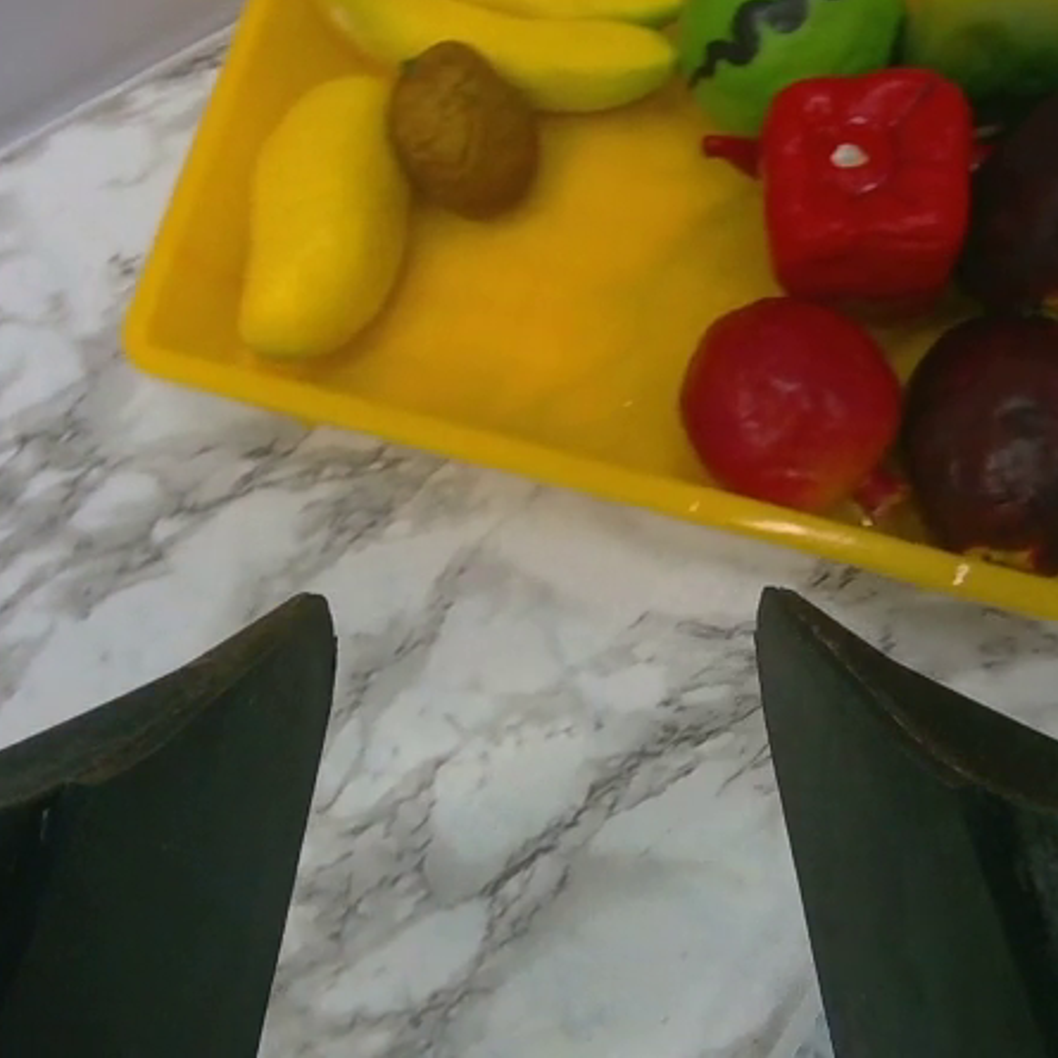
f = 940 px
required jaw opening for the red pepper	7 centimetres
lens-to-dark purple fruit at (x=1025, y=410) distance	29 centimetres
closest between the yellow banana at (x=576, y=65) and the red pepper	the red pepper
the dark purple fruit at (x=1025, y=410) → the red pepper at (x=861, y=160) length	9 centimetres
